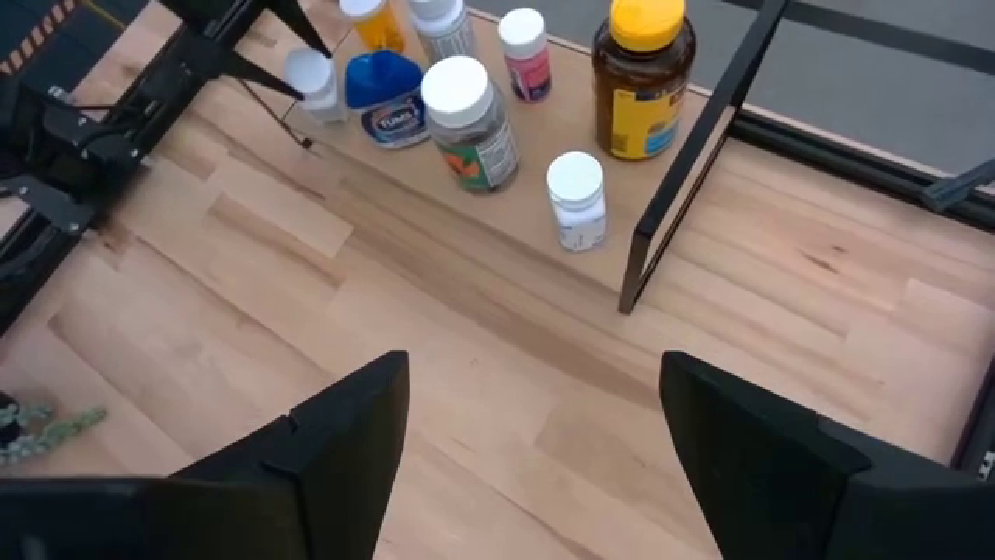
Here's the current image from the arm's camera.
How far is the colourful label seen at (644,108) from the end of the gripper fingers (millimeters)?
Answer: About 314 mm.
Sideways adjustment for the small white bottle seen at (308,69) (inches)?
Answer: 6.7 in left.
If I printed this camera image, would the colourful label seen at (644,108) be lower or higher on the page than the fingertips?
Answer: Higher.
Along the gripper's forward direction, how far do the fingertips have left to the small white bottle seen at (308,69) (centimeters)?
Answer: About 37.5 cm.
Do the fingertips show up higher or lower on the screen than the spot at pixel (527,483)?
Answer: Higher.
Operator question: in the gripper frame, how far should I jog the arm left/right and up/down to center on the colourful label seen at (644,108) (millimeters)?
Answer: 99 mm right and 45 mm up.
